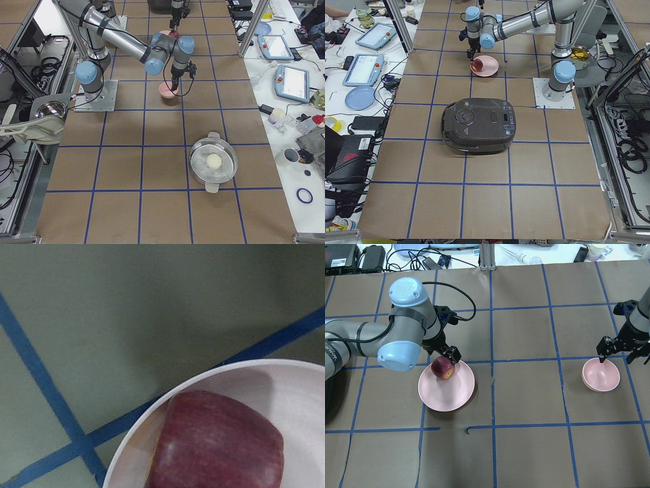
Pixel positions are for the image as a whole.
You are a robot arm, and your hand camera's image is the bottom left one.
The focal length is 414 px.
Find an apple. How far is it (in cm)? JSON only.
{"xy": [213, 468], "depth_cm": 18.7}
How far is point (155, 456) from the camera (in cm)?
19.7
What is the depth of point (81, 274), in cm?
23.5
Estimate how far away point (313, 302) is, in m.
0.243
